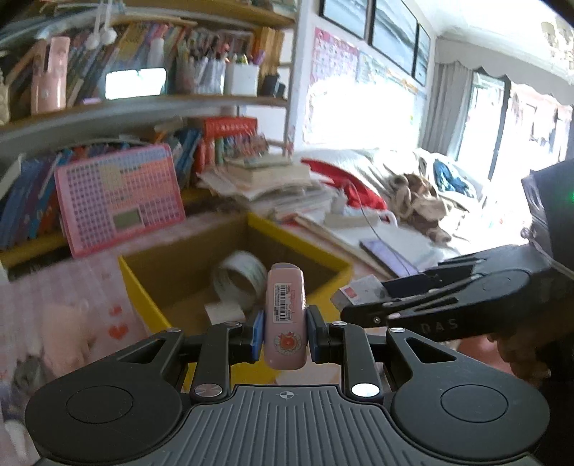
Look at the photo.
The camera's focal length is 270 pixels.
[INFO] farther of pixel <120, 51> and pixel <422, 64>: Pixel <422, 64>.
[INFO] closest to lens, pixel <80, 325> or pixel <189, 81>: Pixel <80, 325>.
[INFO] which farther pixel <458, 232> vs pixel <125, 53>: Pixel <458, 232>.
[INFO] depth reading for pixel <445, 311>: 116 millimetres.
